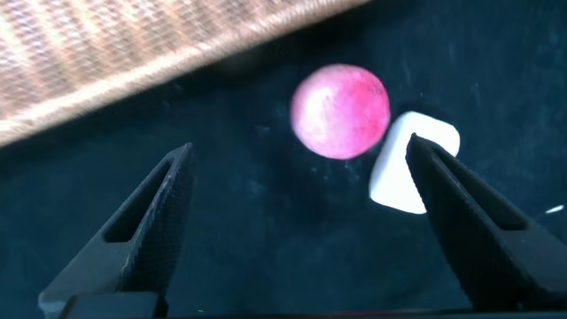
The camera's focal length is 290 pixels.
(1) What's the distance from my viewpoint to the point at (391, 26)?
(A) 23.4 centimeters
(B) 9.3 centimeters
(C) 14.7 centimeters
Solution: (A)
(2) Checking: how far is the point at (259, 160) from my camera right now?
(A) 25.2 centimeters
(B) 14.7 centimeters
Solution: (A)
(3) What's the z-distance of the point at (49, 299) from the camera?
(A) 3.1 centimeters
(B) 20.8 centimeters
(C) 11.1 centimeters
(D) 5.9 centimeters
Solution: (D)
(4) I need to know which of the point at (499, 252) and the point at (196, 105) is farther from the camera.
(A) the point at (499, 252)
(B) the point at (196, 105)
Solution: (B)
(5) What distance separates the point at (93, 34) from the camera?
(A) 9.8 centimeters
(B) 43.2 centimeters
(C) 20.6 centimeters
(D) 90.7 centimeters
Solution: (C)
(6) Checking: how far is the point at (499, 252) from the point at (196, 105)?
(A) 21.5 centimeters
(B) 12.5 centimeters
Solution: (A)
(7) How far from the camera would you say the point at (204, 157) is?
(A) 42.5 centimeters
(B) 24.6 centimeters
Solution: (B)
